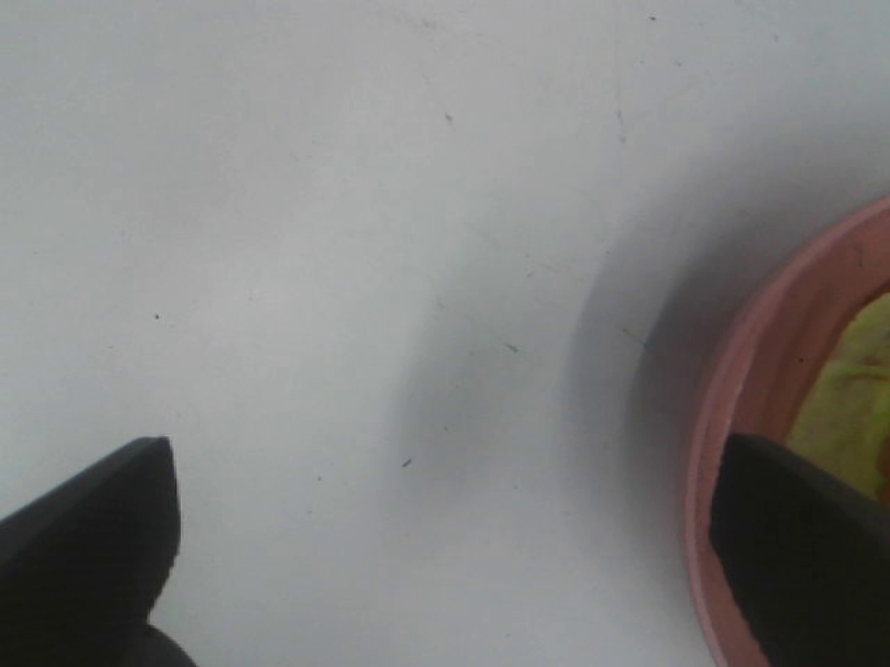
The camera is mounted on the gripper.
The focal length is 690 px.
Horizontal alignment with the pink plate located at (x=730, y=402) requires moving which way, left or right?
right
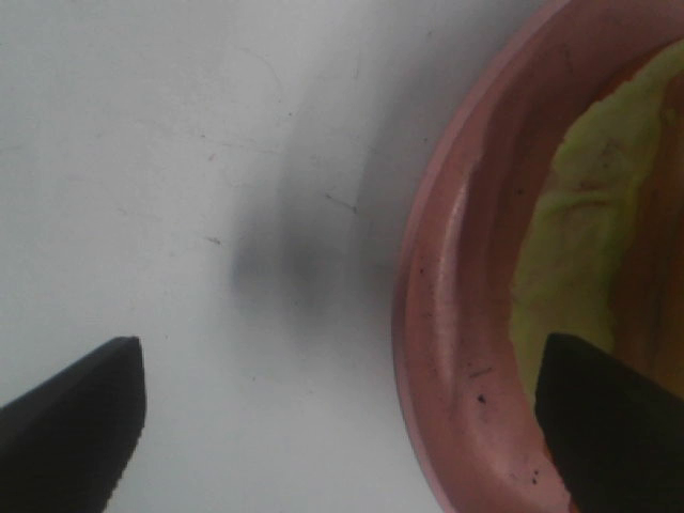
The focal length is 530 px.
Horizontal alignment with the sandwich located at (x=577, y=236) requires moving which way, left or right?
right
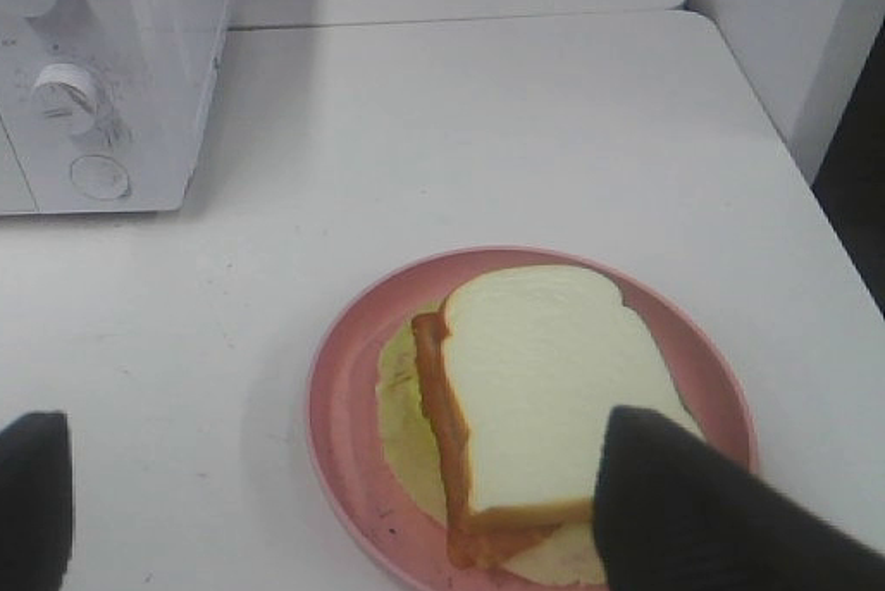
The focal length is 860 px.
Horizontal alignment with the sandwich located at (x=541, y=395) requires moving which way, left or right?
right
